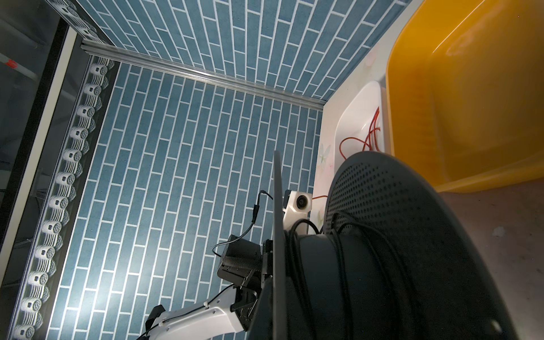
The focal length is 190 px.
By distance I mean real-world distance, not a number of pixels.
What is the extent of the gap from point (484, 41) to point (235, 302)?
1.681ft

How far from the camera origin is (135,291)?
67.3 cm

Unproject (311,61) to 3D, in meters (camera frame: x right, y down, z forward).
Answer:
(0.116, -0.360, 0.634)

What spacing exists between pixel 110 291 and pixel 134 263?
0.360 ft

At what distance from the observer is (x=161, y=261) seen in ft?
2.281

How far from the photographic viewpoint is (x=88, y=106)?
0.699 meters

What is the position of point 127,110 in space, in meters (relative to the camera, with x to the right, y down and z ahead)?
(-0.570, -0.239, 0.728)

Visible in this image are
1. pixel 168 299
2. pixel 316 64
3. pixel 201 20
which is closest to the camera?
pixel 201 20

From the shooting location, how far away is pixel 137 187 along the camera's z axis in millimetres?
706

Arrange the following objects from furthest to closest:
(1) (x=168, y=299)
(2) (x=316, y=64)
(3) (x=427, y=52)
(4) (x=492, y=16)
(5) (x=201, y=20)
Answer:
(1) (x=168, y=299)
(2) (x=316, y=64)
(5) (x=201, y=20)
(3) (x=427, y=52)
(4) (x=492, y=16)

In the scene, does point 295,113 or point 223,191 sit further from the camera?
point 295,113

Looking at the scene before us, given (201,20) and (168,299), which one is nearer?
(201,20)

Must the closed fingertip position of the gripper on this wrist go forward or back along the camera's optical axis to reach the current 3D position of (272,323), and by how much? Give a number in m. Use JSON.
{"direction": "back", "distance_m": 0.028}

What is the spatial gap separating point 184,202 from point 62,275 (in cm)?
44.0

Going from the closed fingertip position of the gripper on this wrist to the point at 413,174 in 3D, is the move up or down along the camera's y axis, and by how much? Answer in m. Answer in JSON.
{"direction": "up", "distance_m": 0.052}

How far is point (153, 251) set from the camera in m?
0.695

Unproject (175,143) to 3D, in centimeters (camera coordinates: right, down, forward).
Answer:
(-39.3, -12.5, 74.5)

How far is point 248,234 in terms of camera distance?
0.755m

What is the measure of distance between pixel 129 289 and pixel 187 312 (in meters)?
0.473

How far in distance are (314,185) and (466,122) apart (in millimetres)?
527

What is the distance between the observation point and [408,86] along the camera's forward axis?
0.984 feet

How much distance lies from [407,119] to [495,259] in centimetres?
18.2

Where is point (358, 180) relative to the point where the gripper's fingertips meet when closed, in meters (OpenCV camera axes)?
(0.065, -0.049, 0.055)

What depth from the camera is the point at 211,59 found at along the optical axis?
69.8cm

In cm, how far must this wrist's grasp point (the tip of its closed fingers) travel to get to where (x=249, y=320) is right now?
32.3

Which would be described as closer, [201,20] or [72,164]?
[201,20]

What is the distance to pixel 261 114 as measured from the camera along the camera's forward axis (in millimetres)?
817
